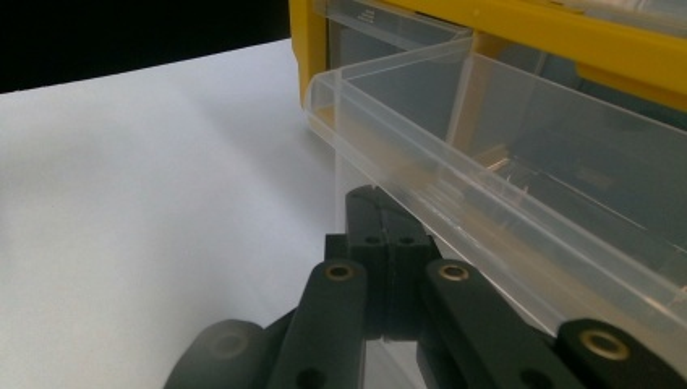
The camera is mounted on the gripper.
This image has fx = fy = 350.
Input: Can you tell how far point 29,339 is from the camera?
Output: About 5.9in from the camera.
Input: I need to know: is point 307,203 over 5.7in from the camera?
Output: yes
Input: Less than 10in from the camera: is that where point 140,320 is?
Output: yes
Input: From the camera, how far is point 102,297?
Output: Maybe 6.6in.
Input: How far is point 140,320 to point 307,203?
Output: Close to 4.2in.
Input: what depth is point 34,292 at
Output: Depth: 6.6in.
